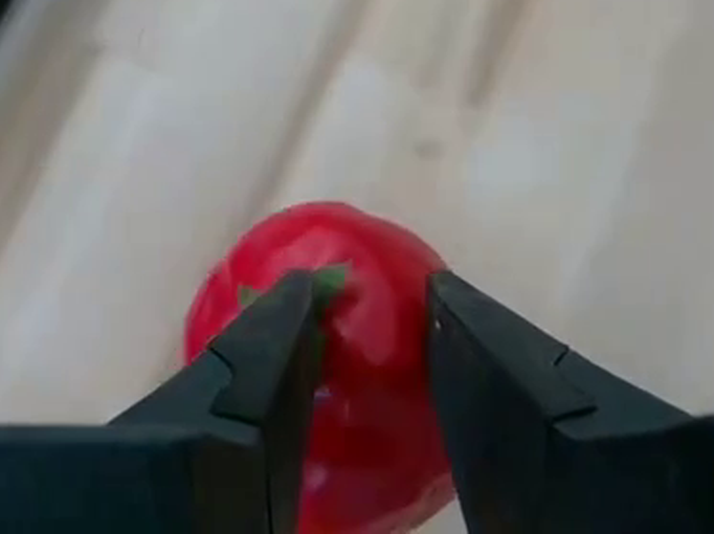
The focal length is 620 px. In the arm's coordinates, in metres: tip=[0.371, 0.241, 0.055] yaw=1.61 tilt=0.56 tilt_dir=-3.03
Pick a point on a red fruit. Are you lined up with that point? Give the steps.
Red fruit: pixel (376, 483)
Where the gripper would land: (375, 302)
Error right in the image ≈ -0.001 m
Error up in the image ≈ -0.028 m
Image right, in the arm's axes = (cos(yaw), sin(yaw)) = (cos(1.61), sin(1.61)) = (-0.039, 0.999)
Image up, in the arm's axes = (-sin(yaw), cos(yaw)) = (-0.999, -0.039)
Move = error right · image right + error up · image up = -0.001 · (-0.039, 0.999) + (-0.028) · (-0.999, -0.039) = (0.028, 0.000) m
Goal = tip + move = (0.371, 0.241) + (0.028, 0.000) = (0.399, 0.241) m
Distance to move = √(0.028² + 0.000²) = 0.028 m
Lined up (within 0.02 m)? 0.028 ≥ 0.02, so no
